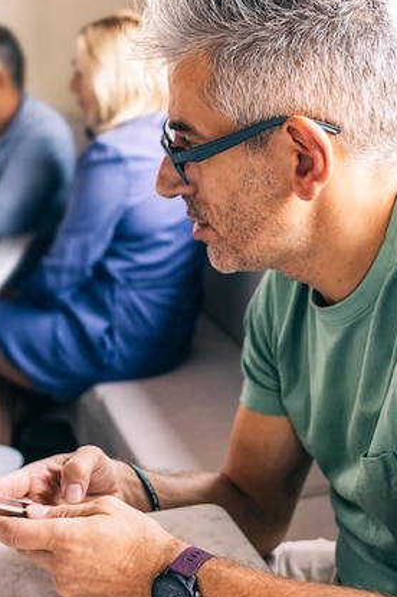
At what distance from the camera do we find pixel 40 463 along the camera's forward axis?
1.14 metres

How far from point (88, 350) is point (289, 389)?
1.55 meters

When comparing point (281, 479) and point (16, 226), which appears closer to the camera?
point (281, 479)

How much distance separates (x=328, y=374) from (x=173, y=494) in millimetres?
271

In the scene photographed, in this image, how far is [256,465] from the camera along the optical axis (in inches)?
54.1

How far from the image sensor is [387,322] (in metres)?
1.12

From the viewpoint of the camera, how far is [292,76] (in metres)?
1.07

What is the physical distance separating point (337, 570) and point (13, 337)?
1.68m

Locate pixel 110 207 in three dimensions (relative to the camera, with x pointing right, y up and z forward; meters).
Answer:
(-0.25, 0.26, 2.71)

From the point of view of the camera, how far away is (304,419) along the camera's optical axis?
1.31m

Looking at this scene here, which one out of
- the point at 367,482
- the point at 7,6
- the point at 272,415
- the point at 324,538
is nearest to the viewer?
the point at 367,482

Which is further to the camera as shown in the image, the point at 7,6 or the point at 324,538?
the point at 7,6

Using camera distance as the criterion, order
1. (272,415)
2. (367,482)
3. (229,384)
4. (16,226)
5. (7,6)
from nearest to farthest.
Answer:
(367,482) → (272,415) → (229,384) → (16,226) → (7,6)

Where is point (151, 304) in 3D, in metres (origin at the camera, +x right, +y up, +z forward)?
(-0.14, -0.02, 2.83)

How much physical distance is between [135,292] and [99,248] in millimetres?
175

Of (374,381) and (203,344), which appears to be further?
(203,344)

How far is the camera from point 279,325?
132 centimetres

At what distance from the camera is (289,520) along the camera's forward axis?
144 cm

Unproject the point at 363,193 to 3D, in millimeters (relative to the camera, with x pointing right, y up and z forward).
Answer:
(191, 122, 1127)

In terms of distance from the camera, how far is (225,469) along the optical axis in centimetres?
140

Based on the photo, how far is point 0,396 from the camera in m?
3.06

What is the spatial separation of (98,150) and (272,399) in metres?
1.52

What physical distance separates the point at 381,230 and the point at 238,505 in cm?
47
